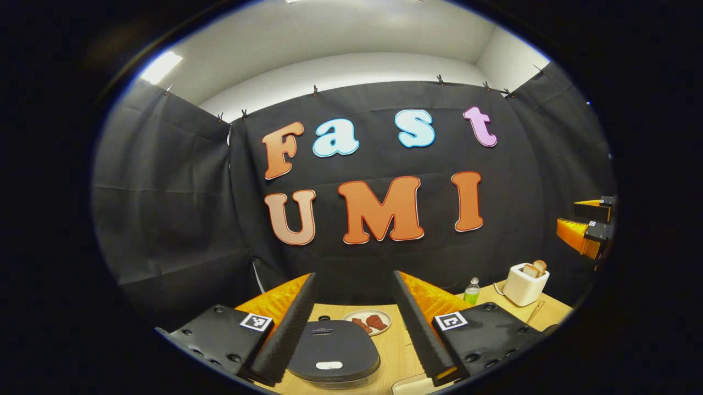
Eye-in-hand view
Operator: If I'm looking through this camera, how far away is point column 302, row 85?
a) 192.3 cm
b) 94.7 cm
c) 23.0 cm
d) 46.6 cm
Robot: b) 94.7 cm
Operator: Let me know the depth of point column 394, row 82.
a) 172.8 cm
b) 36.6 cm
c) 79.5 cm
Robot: c) 79.5 cm
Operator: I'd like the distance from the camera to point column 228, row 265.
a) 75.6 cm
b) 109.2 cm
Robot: a) 75.6 cm
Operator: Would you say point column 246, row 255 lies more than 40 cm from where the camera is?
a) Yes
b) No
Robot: a) Yes
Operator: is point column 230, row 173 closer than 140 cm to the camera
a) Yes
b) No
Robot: a) Yes
